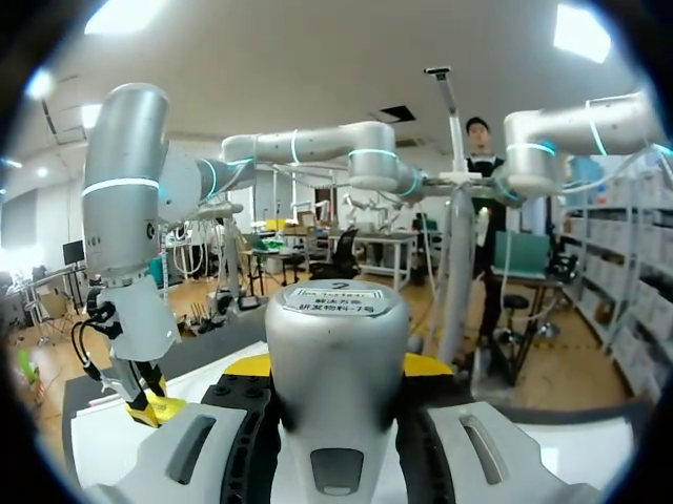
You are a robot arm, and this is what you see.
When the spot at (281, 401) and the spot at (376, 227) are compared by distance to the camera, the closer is the spot at (281, 401).
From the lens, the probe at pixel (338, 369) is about 6.3 centimeters away.
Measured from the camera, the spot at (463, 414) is 5.1 centimeters away.
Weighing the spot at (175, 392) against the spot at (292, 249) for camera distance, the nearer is the spot at (175, 392).
